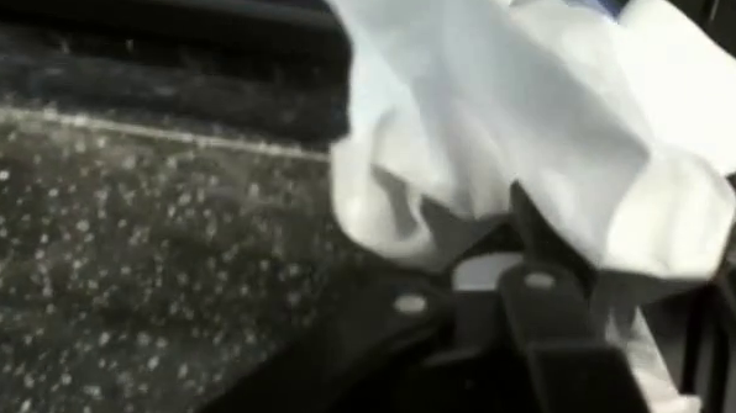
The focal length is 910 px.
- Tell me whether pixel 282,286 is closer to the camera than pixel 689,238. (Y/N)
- N
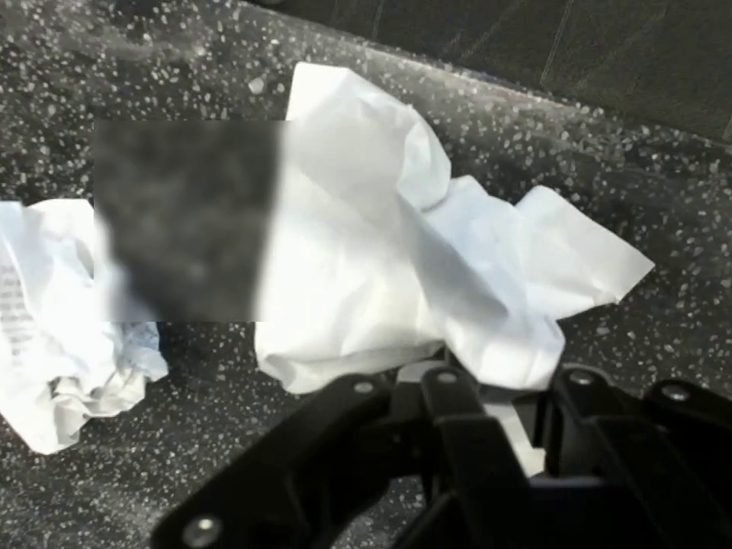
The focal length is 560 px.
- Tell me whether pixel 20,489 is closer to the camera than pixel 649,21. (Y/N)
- Y
